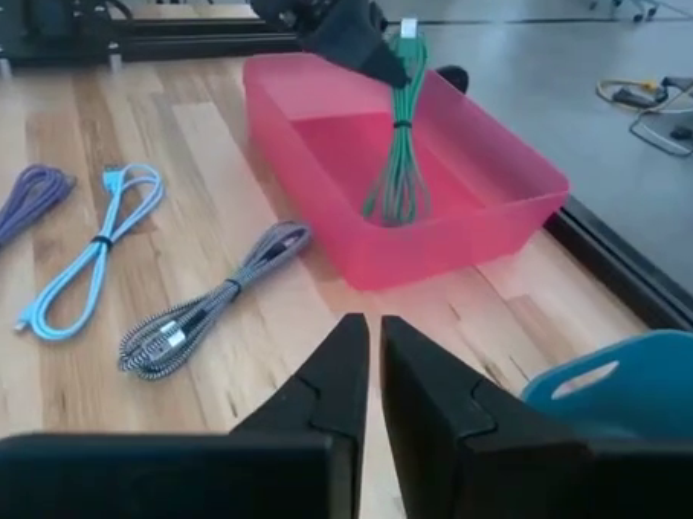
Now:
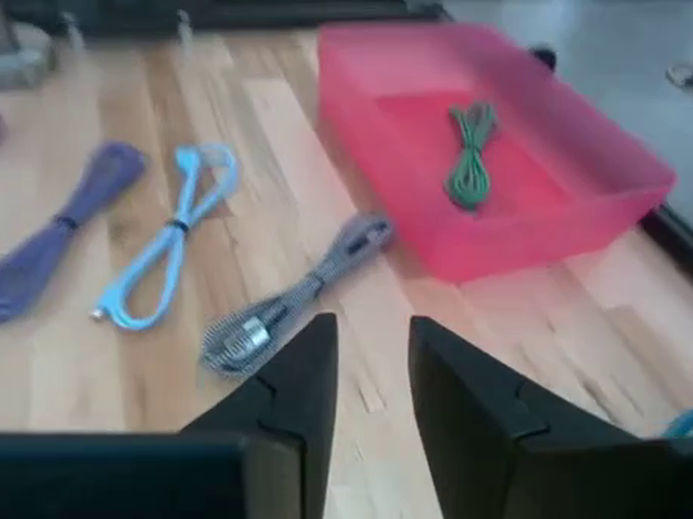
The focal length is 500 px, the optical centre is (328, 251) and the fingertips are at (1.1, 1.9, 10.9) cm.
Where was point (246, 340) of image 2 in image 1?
[163, 343]
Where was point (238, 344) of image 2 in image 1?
[156, 346]
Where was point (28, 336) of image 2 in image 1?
out of view
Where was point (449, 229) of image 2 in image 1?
[363, 236]
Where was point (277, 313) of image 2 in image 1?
[194, 316]
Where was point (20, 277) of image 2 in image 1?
out of view
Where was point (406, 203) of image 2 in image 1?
[323, 214]
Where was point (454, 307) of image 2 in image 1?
[365, 303]
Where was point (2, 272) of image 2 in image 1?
out of view
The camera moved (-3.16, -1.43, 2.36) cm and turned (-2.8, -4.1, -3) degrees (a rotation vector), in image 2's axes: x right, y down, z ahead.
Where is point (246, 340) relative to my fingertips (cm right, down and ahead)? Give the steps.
In image 1: (163, 343)
Lens distortion: small
Without the rotation = (163, 343) rotated by (2.8, 4.1, 3) degrees = (199, 309)
Shift in x = 199 − 246 = -47 px
Pixels from centre = 199 − 328 = -129 px
Depth = (focal length × move right − pixels from centre × move ahead) / shift = (500 × (-3.16) − (-129) × 2.36) / (-47) = (-1580 − (-304.44)) / (-47) = -1275.56 / (-47) = 27.1 cm
Right of the camera = (x − centre x) × depth / focal length = (246 − 328) × 27.1 / 500 = -4.4 cm
Down from the camera = (y − centre y) × depth / focal length = (340 − 251) × 27.1 / 500 = 4.8 cm
From the fingertips = (right, down, depth) − fingertips = (-4.4, 4.8, 27.1) − (1.1, 1.9, 10.9) = (-5.5, 2.9, 16.2) cm
If I closed now, would that point be between the fingertips? no
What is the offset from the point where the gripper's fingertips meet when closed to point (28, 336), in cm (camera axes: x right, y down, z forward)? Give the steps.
In image 1: out of view, so can't triangulate
Depth ≈ 27.0 cm
Right of the camera ≈ -16.4 cm
Down from the camera ≈ 4.6 cm
From the fingertips = (right, down, depth) − fingertips = (-16.4, 4.6, 27.0) − (1.1, 1.9, 10.9) = (-17.5, 2.7, 16.1) cm
If I closed now, would that point be between the fingertips? no
